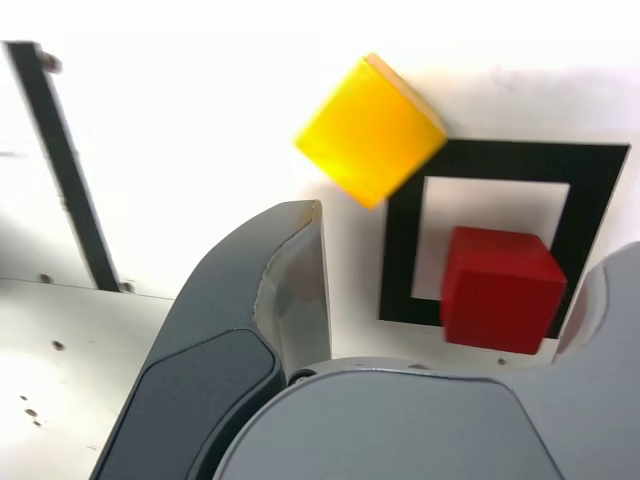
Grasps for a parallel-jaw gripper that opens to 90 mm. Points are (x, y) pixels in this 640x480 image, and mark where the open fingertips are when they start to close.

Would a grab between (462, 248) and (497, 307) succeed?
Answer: No

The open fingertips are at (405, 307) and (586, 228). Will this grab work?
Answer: Yes

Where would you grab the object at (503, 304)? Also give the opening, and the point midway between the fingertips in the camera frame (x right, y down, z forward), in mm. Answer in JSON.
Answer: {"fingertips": [[398, 275], [590, 273]], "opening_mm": 86, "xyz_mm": [83, 16, 187]}

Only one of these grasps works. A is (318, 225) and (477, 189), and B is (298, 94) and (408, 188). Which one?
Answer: B

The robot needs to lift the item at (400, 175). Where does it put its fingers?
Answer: [[316, 71], [426, 171]]

